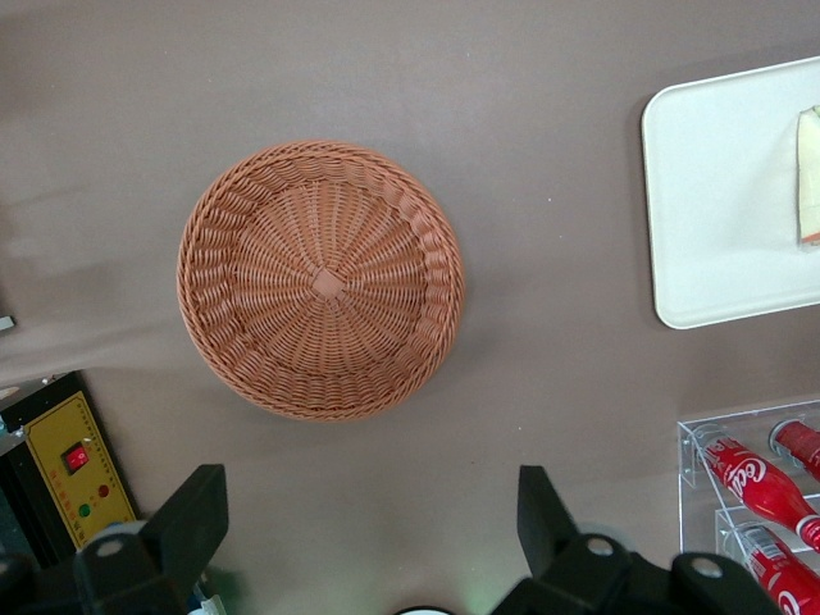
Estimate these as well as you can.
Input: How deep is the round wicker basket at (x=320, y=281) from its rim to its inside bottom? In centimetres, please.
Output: approx. 5 centimetres
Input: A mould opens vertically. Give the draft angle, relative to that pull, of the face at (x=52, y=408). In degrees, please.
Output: approx. 1°
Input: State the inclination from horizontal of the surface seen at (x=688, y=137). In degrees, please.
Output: approx. 0°
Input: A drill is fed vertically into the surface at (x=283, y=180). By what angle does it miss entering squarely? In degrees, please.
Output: approx. 54°
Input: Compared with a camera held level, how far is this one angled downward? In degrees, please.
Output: approx. 77°
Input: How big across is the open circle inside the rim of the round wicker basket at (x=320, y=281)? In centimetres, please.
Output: approx. 27 centimetres
